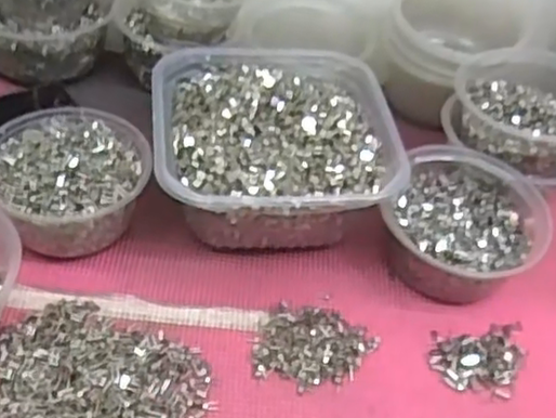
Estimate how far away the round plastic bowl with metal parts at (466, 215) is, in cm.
52.6
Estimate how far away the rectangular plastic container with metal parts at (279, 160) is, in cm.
56.7
